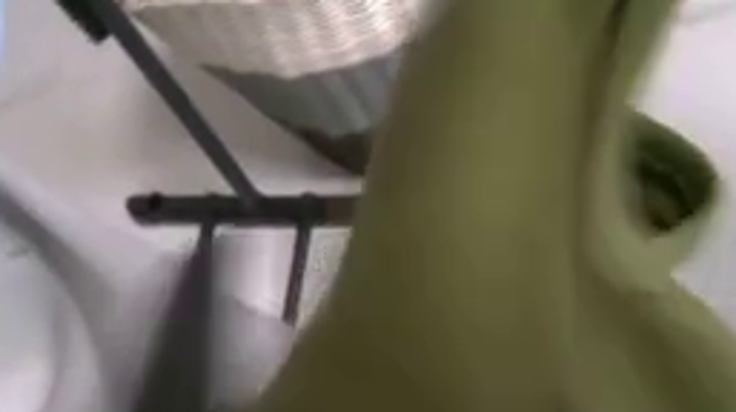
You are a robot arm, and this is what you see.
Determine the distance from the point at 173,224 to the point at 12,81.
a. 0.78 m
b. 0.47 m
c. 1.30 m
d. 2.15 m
b. 0.47 m
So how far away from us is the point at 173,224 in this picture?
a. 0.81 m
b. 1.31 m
b. 1.31 m
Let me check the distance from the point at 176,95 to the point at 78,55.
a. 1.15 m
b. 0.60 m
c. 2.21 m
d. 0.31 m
b. 0.60 m
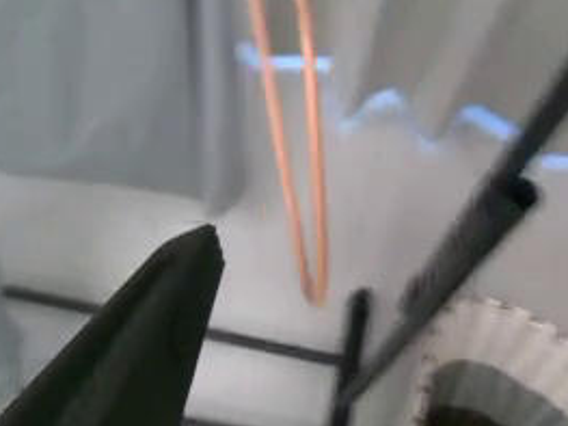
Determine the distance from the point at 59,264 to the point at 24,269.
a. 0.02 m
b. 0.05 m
b. 0.05 m
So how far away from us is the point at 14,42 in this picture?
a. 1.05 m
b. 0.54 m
b. 0.54 m
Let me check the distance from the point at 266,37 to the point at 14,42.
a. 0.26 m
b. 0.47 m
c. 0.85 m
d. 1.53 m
c. 0.85 m
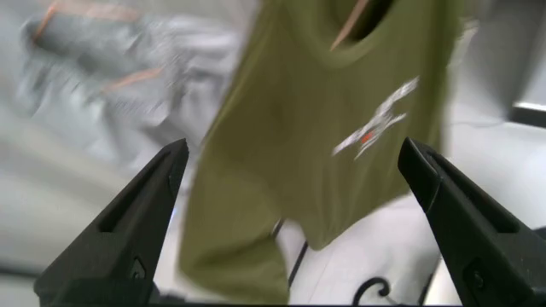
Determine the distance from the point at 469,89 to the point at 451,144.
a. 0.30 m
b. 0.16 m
a. 0.30 m
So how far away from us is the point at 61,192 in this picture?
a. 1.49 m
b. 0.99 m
b. 0.99 m
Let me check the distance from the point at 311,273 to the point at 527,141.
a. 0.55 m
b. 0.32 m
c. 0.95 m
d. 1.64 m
c. 0.95 m
